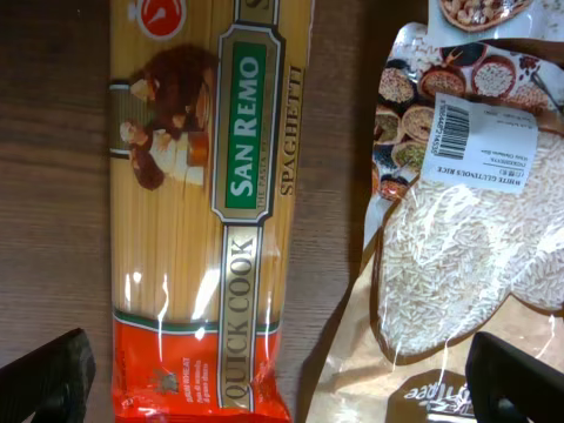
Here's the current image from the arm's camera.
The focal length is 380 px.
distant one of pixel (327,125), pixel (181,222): pixel (327,125)
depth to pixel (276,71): 154 mm
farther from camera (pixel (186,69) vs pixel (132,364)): pixel (132,364)
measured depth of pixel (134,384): 183 mm
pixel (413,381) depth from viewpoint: 206 mm
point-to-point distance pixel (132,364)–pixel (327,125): 149 mm
